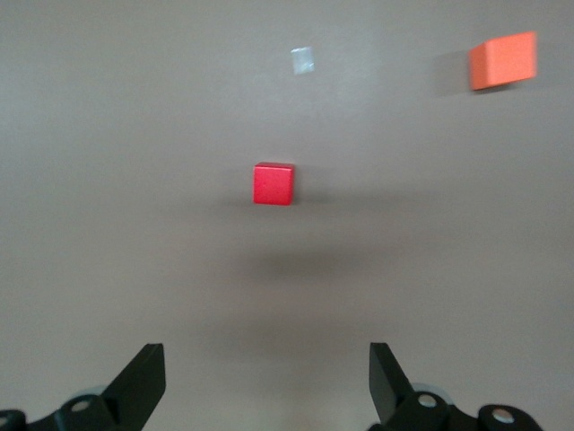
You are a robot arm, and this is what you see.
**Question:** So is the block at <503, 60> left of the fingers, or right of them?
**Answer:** right

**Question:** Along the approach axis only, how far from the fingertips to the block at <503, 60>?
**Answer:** 25.0 cm

